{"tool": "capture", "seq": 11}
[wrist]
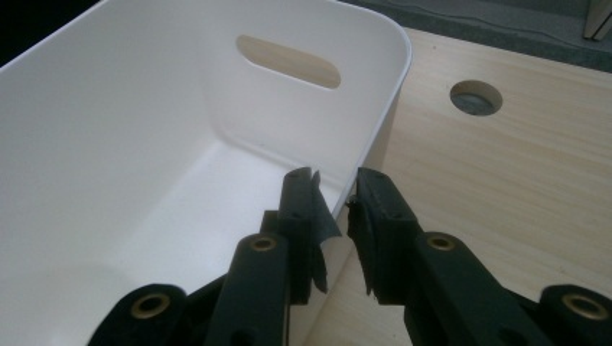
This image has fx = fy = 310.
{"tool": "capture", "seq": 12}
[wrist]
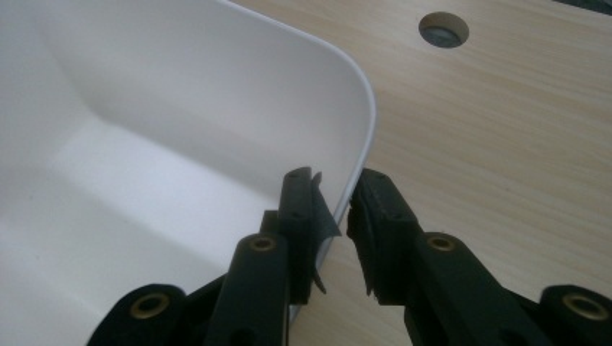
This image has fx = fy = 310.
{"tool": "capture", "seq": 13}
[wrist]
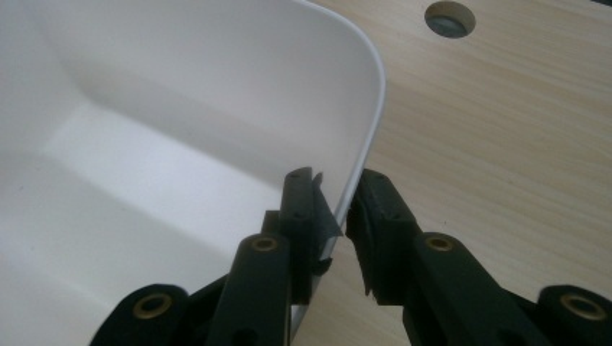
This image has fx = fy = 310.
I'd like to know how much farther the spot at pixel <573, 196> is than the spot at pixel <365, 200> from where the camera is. 156 millimetres
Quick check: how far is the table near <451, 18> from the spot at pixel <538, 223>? 221 millimetres
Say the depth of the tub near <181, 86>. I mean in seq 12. 222 millimetres
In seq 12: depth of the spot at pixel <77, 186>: 259 millimetres
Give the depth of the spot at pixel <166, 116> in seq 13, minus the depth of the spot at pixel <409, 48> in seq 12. -52 millimetres
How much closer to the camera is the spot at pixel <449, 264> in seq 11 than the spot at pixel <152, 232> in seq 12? 180 millimetres
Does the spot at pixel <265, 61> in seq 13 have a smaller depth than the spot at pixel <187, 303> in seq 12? No
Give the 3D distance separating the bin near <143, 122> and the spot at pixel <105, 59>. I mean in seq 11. 51 millimetres
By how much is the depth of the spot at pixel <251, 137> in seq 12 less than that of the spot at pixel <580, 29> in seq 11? 966 millimetres
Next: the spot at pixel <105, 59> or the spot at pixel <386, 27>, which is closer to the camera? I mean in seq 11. The spot at pixel <386, 27>
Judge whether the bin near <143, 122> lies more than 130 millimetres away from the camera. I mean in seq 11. Yes
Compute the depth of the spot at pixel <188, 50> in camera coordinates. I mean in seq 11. 234 millimetres
